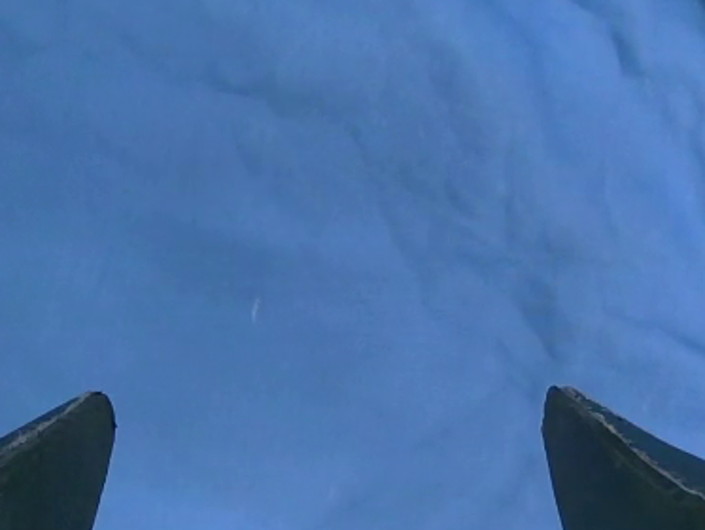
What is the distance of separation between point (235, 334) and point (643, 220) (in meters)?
0.140

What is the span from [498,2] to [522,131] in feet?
0.129

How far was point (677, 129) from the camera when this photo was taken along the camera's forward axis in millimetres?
238

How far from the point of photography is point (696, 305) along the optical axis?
0.835 feet

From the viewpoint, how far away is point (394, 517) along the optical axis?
0.268 m

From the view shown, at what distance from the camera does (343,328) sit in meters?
0.244

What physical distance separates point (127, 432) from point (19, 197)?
82mm

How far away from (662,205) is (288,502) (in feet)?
0.543

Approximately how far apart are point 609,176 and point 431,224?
0.200 ft

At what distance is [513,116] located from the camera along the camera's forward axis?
230mm

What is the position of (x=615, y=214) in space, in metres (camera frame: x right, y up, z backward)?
(0.087, 0.017, -0.243)

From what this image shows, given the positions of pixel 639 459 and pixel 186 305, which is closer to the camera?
pixel 639 459

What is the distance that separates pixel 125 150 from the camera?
21.9cm

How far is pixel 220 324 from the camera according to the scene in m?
0.236

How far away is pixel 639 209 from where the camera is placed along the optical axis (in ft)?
0.798

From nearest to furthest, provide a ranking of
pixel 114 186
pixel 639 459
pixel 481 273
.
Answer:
pixel 639 459, pixel 114 186, pixel 481 273

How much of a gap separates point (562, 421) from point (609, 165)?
12.9cm

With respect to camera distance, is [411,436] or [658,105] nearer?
[658,105]

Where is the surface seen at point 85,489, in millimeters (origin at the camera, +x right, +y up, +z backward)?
(-48, -40, -132)

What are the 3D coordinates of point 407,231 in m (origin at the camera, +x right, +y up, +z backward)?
(0.018, 0.010, -0.236)

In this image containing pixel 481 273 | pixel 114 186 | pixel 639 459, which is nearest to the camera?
pixel 639 459

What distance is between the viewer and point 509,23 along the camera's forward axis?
22.3cm

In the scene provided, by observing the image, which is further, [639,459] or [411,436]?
[411,436]
